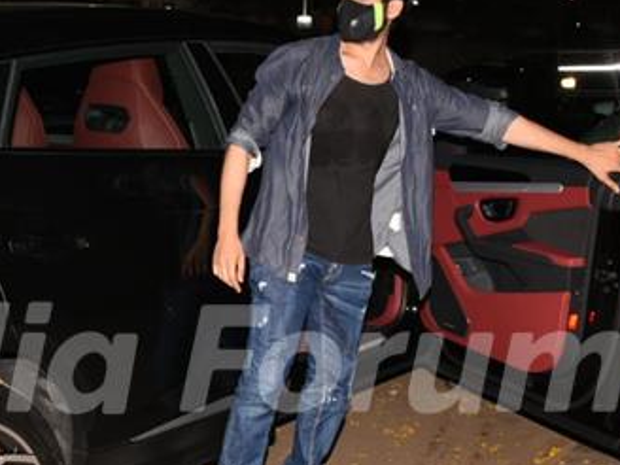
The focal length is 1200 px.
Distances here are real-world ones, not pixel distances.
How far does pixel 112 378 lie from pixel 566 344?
1.84 meters

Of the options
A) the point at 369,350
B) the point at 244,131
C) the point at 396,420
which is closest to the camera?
the point at 244,131

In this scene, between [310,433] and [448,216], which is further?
[448,216]

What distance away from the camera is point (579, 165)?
173 inches

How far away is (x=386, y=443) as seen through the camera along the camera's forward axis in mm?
5318

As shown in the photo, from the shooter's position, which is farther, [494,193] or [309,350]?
[494,193]

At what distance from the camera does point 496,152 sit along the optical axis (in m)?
4.76

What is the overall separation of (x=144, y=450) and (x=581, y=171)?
6.20ft

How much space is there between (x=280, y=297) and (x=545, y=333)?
1382mm

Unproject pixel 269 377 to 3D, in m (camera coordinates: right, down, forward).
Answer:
(-0.12, 0.44, 3.67)

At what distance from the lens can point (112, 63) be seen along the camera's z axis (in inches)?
157

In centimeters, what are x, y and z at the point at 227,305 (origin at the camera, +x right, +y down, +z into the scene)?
(-27, 24, 389)

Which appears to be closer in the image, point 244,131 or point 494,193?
point 244,131

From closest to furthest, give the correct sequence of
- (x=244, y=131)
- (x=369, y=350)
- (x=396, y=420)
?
(x=244, y=131) → (x=369, y=350) → (x=396, y=420)

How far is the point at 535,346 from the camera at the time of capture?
15.2 ft

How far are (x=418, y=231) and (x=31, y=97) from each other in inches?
51.4

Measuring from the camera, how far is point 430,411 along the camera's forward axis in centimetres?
576

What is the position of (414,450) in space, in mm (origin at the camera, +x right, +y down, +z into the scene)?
(449, 939, 5224)

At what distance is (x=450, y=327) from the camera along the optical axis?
16.1 ft

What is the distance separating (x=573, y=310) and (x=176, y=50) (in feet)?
5.71

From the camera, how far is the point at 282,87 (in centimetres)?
353

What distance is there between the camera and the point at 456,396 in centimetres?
595

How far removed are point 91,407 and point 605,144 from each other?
1.92 meters
